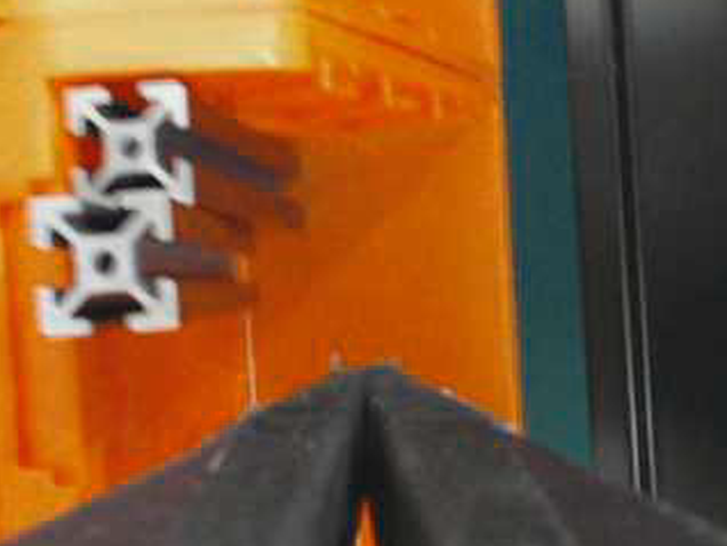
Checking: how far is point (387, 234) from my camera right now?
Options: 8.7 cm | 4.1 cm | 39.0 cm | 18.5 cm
39.0 cm
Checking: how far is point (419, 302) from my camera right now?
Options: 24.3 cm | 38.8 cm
38.8 cm
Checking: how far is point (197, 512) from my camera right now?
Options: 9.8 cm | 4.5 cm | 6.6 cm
9.8 cm
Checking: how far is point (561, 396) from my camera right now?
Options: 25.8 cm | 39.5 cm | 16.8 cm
39.5 cm
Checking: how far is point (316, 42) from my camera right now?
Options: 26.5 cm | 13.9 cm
26.5 cm
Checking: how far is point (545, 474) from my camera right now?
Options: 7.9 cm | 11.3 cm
11.3 cm
